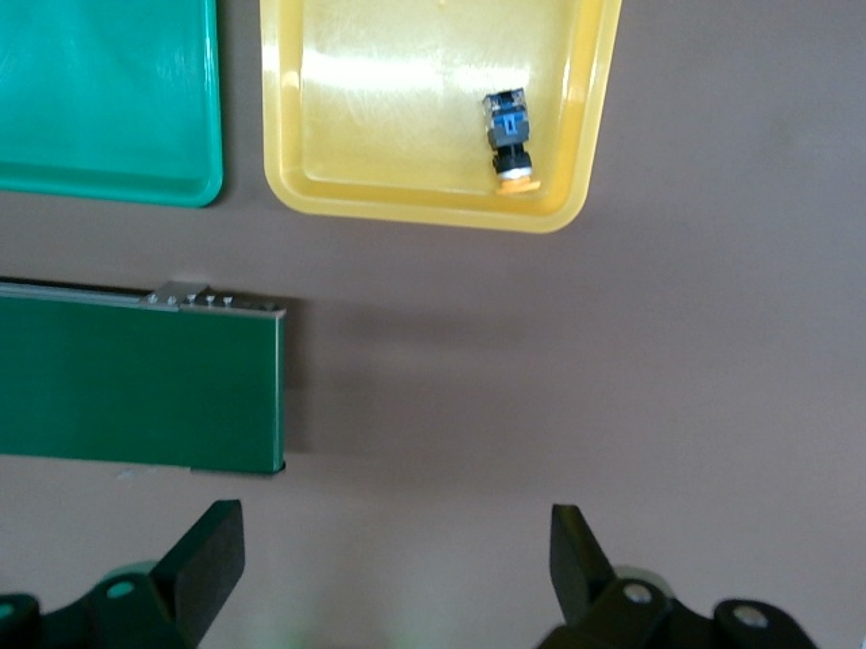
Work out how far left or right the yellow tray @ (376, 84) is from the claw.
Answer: 0.035 m to the left, roughly.
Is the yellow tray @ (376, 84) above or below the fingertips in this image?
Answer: In the image, the yellow tray @ (376, 84) is above the fingertips.
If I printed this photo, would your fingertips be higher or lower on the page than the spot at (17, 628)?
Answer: In the photo, the fingertips appear higher than the spot at (17, 628).
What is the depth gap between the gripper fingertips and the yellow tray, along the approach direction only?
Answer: Approximately 0.289 m.
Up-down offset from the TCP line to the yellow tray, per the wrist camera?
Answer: 0.226 m up.
